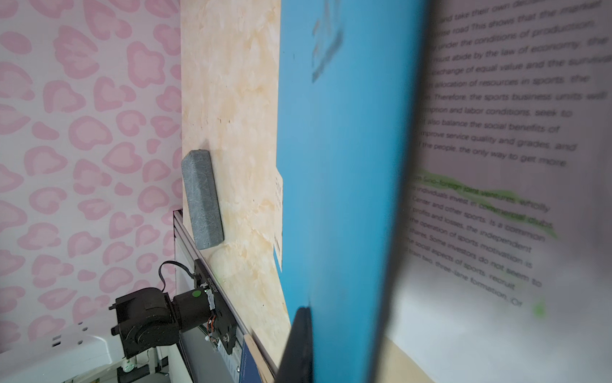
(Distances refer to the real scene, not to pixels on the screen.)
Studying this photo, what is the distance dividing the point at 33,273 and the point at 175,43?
588mm

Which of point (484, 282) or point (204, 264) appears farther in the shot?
point (204, 264)

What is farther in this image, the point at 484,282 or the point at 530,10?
the point at 484,282

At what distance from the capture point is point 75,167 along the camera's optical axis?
55.0cm

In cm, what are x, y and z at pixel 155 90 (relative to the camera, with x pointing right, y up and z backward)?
(-36.4, 23.0, -59.0)

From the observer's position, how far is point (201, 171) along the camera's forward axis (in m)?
0.42

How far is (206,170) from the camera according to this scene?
16.92 inches

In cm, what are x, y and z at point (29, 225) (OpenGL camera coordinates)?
(-59.2, -6.6, -53.8)

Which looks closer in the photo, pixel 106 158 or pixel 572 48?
pixel 572 48

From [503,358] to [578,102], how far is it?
12.2cm

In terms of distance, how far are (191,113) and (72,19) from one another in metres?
0.27

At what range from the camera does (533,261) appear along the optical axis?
0.378ft

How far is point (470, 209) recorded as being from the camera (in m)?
0.13

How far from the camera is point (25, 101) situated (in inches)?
18.65

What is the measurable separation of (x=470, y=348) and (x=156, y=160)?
2.352 ft

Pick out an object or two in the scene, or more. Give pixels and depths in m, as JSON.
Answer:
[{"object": "sheets", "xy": [512, 144], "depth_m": 0.115}]

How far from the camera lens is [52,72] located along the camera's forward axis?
1.579 feet

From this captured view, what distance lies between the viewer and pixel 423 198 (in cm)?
15.1
